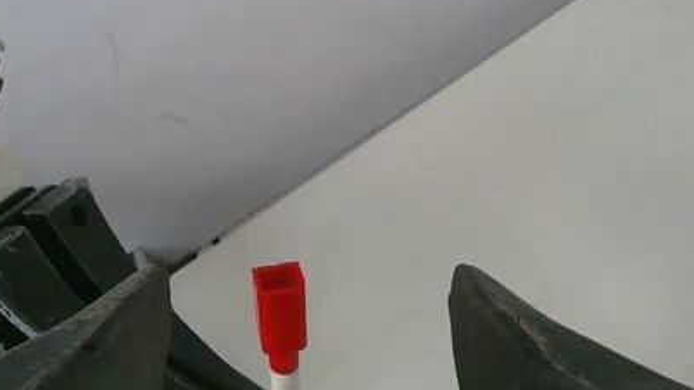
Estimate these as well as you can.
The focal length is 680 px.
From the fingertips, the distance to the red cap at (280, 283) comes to 32mm.
